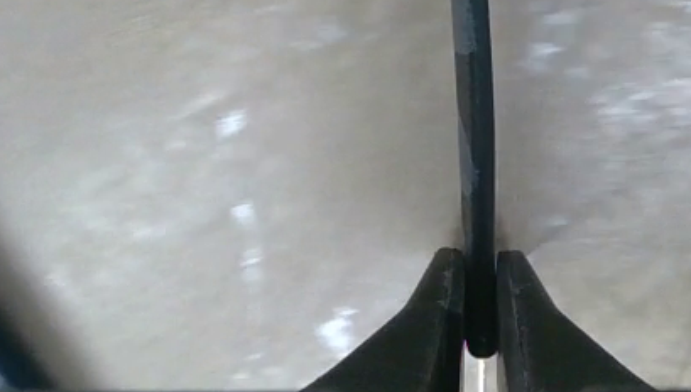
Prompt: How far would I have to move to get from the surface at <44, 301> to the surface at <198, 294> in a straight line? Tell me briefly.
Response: Around 1.3 inches, point to point.

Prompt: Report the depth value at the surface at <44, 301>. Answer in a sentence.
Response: Its depth is about 6.7 inches.

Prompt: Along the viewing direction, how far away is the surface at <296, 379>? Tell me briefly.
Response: About 6.8 inches.

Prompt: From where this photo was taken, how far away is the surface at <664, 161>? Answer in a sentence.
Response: I'd estimate 5.5 inches.

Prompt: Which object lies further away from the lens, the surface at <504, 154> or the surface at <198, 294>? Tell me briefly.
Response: Farther: the surface at <198, 294>

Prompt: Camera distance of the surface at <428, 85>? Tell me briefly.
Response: Estimated at 5.5 inches.

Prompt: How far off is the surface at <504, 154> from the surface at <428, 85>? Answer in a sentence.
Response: I'd say 0.8 inches.

